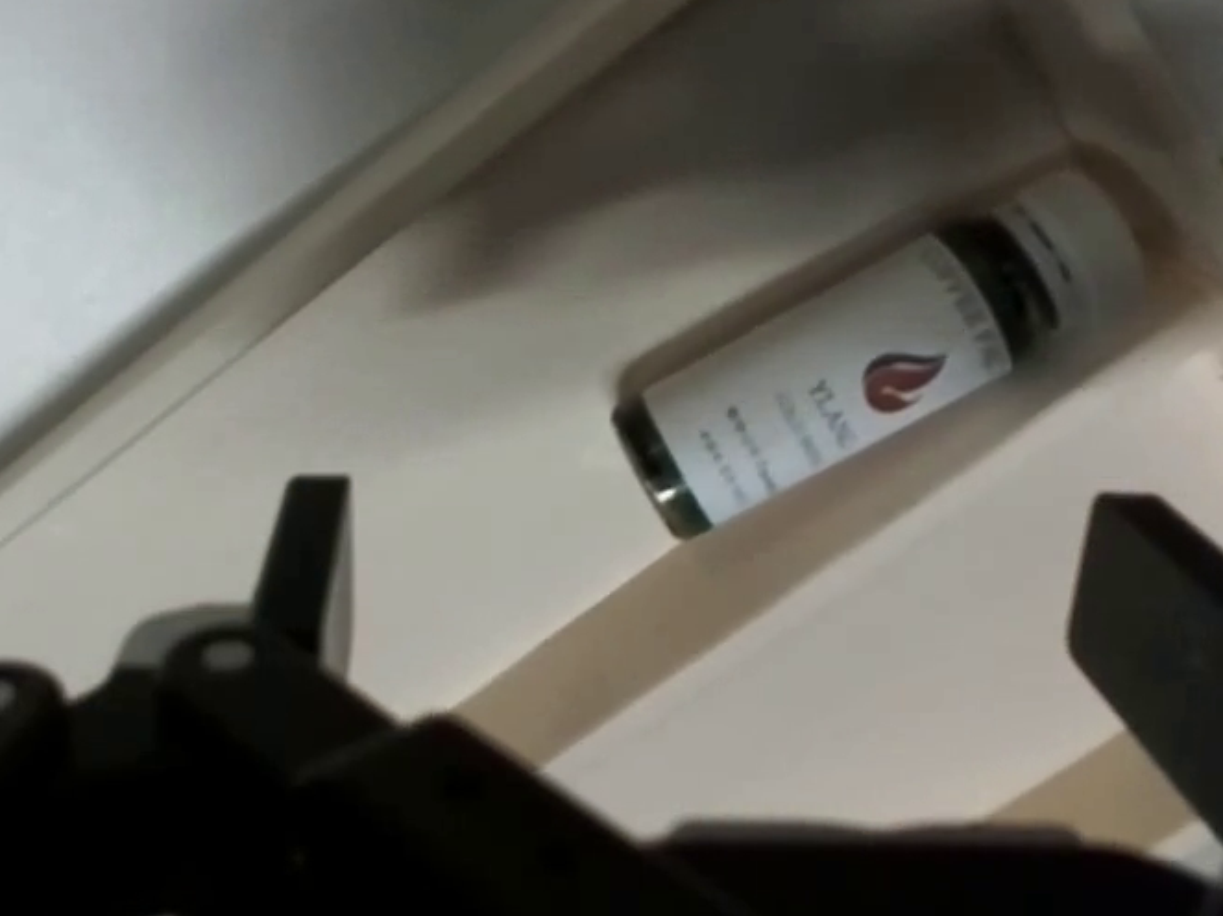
Q1. Not the length, the width: how wide is the bottle @ (1017, 277)?
A1. 0.9 in, roughly.

Q2. How long is the bottle @ (1017, 277), measured along its longest visible side?
A2. Estimated 3.1 in.

